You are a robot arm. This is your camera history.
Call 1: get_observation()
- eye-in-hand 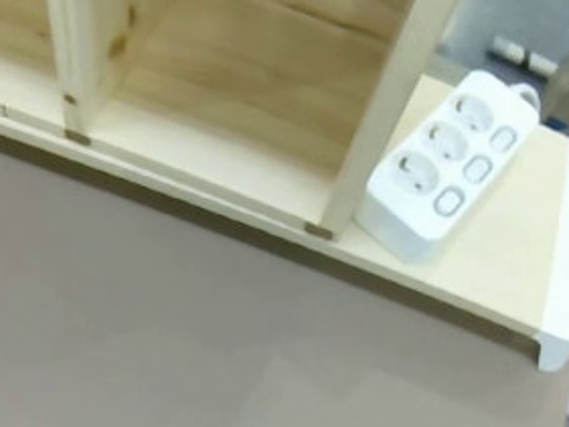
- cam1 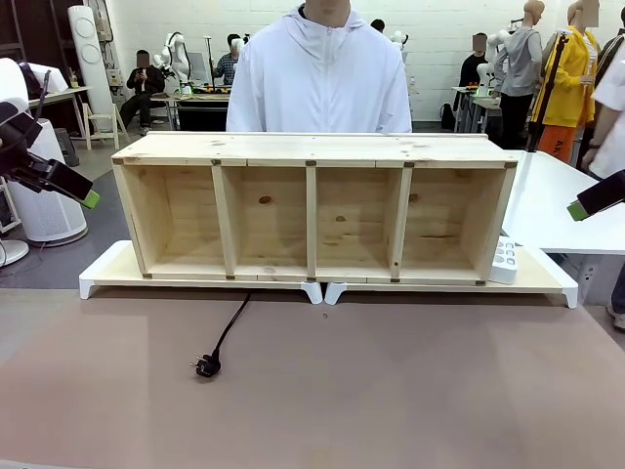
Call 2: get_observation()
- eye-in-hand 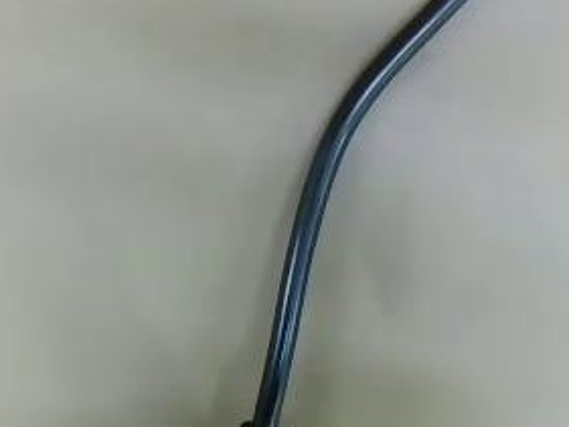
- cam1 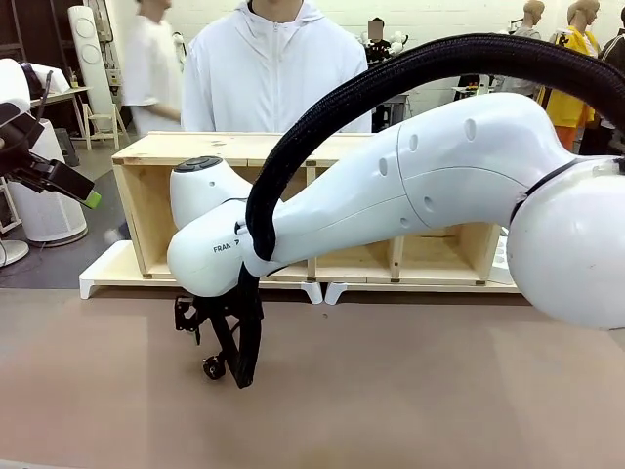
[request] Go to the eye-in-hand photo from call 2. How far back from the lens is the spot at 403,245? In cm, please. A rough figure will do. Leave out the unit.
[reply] 18
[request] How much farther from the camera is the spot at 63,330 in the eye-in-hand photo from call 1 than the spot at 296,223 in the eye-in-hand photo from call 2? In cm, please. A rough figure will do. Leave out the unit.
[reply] 34
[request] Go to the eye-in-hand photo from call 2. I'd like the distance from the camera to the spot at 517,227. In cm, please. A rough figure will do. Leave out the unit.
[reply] 18
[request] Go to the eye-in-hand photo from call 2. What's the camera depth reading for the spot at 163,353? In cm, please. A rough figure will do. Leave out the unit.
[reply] 19
